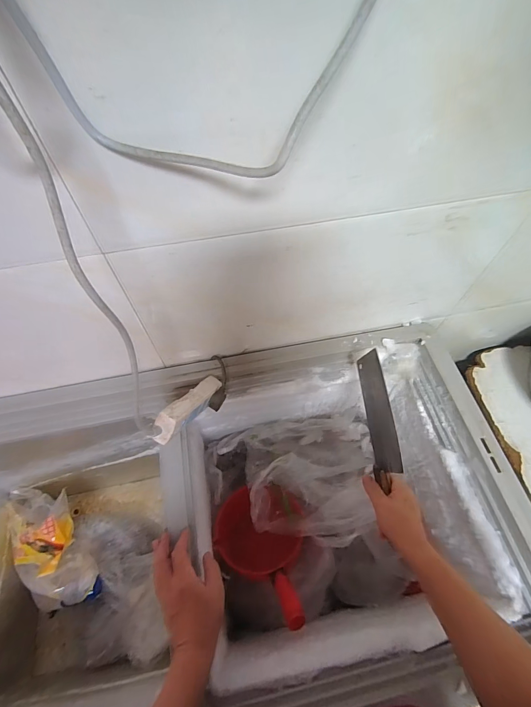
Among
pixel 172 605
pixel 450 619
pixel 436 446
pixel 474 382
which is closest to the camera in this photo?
pixel 450 619

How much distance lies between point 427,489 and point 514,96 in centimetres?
67.3

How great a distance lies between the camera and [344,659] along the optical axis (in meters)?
0.495

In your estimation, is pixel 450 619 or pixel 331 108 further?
pixel 450 619

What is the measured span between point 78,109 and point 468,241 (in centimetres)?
57.7

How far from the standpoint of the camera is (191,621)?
0.449m

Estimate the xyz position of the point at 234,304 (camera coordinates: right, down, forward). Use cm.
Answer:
(-5.0, -8.0, 55.1)

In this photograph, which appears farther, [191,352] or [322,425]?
[322,425]

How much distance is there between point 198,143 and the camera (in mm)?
330

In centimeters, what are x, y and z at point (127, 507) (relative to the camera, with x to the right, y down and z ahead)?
(-44.4, 49.3, 109.1)

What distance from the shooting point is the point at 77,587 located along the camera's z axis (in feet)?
2.575

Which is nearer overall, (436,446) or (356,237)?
(356,237)

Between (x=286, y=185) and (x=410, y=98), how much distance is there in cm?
14.0

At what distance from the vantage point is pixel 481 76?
0.329 meters

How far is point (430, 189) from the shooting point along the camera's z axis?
43.2 centimetres

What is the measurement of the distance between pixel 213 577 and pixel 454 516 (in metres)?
0.455

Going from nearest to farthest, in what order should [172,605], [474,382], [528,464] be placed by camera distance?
[172,605]
[528,464]
[474,382]

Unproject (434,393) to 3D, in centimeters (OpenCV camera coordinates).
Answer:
(33.5, 7.8, 66.7)

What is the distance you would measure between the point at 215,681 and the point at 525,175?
814mm

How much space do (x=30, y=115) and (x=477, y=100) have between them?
0.424 m

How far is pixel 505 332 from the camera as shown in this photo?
0.906 m

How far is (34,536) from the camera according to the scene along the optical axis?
765 mm

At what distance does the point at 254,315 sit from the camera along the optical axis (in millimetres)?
584
